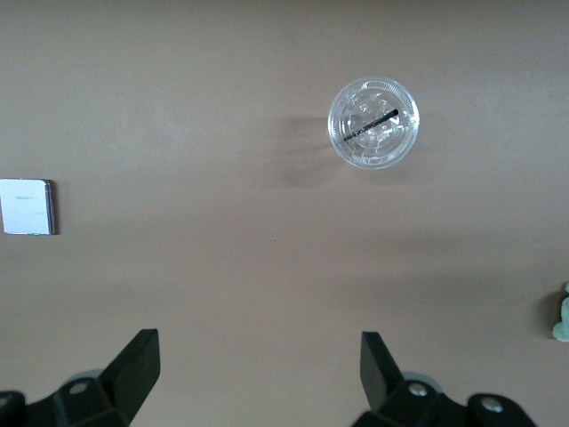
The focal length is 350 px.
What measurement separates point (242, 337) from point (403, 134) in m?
0.401

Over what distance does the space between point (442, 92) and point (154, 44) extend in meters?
0.428

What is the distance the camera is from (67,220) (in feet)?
1.785

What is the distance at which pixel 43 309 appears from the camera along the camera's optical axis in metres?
0.568

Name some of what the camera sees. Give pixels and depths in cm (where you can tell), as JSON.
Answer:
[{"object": "grey-green plush", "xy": [565, 316]}, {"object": "phone", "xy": [26, 206], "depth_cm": 52.7}]

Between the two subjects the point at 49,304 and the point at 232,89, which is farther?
the point at 49,304

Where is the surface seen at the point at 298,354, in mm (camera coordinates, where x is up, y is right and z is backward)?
(-230, 19, -566)

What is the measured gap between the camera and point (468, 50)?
489mm

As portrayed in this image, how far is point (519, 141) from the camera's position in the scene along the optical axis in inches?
19.90

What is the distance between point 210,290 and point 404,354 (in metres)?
0.335

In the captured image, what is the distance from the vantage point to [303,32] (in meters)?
0.492

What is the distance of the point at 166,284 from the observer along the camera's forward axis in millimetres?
555

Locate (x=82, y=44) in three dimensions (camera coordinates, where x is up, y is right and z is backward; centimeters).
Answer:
(25.1, -30.2, -50.4)

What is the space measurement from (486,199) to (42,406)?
22.35 inches

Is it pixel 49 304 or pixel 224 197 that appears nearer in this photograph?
pixel 224 197

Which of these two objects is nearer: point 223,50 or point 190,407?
point 223,50

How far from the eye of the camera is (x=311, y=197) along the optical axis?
0.527 m

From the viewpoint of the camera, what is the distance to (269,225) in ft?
1.756
